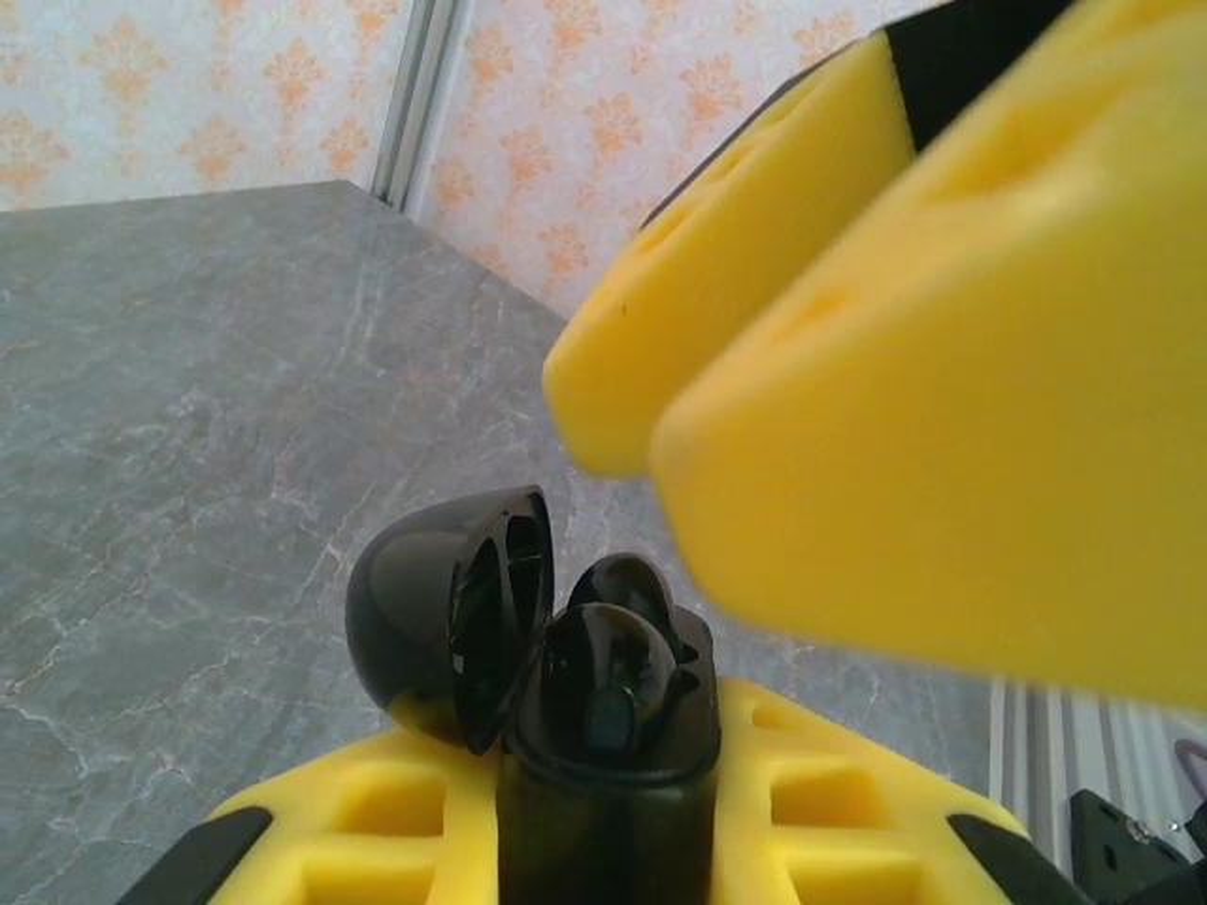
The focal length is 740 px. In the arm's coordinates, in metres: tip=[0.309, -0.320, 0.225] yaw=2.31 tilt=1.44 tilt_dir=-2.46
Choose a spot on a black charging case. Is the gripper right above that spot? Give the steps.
Black charging case: at (606, 726)
Where the gripper would land: (603, 728)
Offset right in the picture ≈ -0.010 m
Offset up in the picture ≈ -0.018 m
Picture right, in the arm's axes = (cos(yaw), sin(yaw)) = (cos(2.31), sin(2.31)) = (-0.674, 0.739)
Picture up, in the arm's axes = (-sin(yaw), cos(yaw)) = (-0.739, -0.674)
Move = offset right · picture right + offset up · picture up = -0.010 · (-0.674, 0.739) + (-0.018) · (-0.739, -0.674) = (0.020, 0.005) m
Goal = tip + move = (0.309, -0.320) + (0.020, 0.005) = (0.329, -0.315) m
Distance to move = √(0.020² + 0.005²) = 0.021 m
Lined up (within 0.02 m)? 0.021 ≥ 0.02, so no
